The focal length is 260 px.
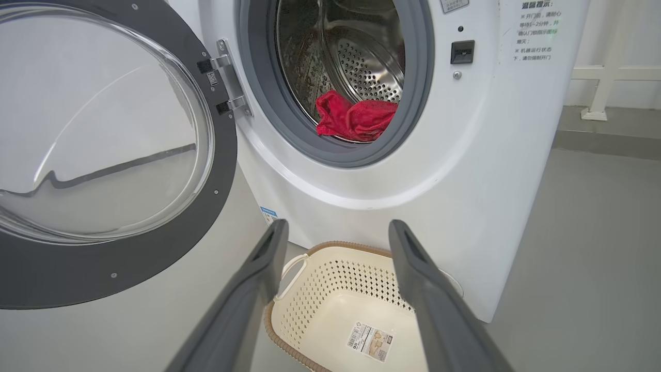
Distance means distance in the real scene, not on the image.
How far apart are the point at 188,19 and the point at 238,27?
0.11 metres

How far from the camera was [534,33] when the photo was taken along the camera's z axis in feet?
0.69

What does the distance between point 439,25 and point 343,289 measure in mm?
518

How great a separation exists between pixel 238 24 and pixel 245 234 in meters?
0.61

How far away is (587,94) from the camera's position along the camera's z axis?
82.5 centimetres

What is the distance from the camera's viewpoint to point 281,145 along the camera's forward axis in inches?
21.14

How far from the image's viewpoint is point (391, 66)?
632 mm

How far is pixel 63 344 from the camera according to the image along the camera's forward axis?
0.61 m

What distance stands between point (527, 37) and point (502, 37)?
0.063 ft

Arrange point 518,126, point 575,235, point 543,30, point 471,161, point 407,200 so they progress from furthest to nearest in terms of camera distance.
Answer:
point 575,235 > point 407,200 > point 471,161 > point 518,126 > point 543,30

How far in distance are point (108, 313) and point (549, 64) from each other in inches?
40.35

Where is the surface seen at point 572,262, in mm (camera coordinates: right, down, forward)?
(521, 164, 528)

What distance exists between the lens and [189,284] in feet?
2.30

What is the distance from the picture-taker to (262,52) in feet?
1.51

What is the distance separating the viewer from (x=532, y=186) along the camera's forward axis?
0.921ft

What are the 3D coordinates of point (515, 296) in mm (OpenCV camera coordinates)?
(370, 221, 499)

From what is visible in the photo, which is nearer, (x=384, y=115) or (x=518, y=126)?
(x=518, y=126)

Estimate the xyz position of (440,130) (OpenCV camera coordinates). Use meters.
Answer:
(0.142, -0.071, 0.326)

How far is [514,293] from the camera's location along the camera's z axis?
50.5 cm

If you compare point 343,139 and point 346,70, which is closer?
point 343,139

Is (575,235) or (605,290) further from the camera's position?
(575,235)

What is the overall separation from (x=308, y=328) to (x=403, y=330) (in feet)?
0.62

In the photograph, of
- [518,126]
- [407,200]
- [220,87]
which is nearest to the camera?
[518,126]
